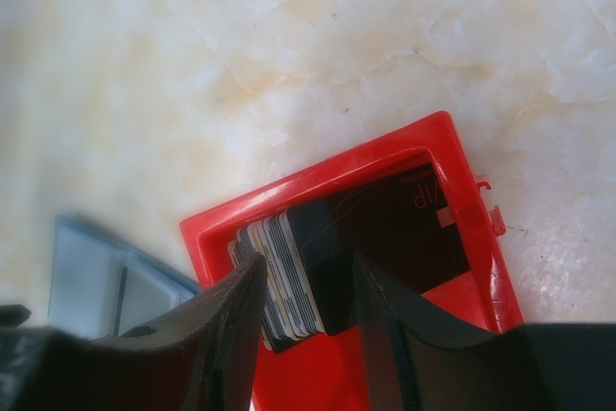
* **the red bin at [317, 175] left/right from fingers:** Right by 3 mm.
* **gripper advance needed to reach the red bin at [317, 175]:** 20 mm.
